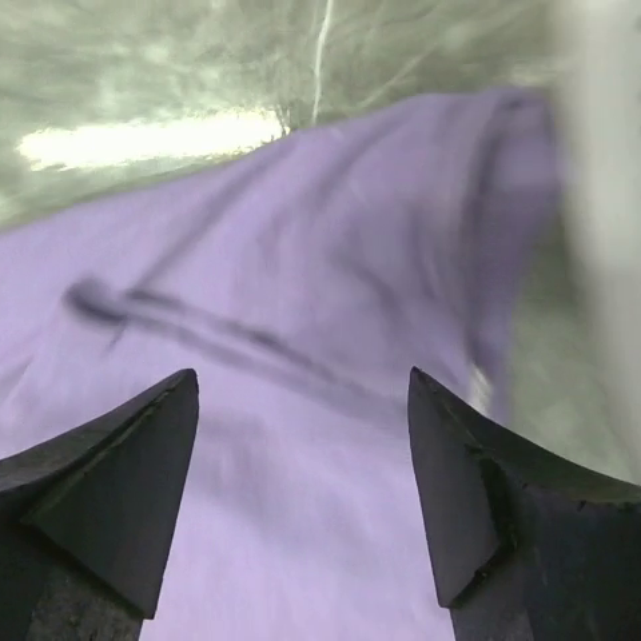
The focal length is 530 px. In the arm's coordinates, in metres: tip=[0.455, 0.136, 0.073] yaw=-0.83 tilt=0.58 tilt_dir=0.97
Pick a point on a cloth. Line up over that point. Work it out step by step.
Cloth: pixel (354, 254)
Spot straight below the gripper: (329, 318)
Gap right in the picture ≈ 0.009 m
Gap up in the picture ≈ 0.026 m
Picture right, in the arm's axes = (cos(yaw), sin(yaw)) = (cos(-0.83), sin(-0.83)) = (0.675, -0.738)
Picture up, in the arm's axes = (-sin(yaw), cos(yaw)) = (0.738, 0.675)
Move = gap right × picture right + gap up × picture up = 0.009 × (0.675, -0.738) + 0.026 × (0.738, 0.675) = (0.025, 0.011) m
Target = tip + move = (0.455, 0.136) + (0.025, 0.011) = (0.480, 0.147) m
Distance to move = √(0.025² + 0.011²) = 0.027 m
Lined up already (within 0.02 m)? 0.027 ≥ 0.02, so no
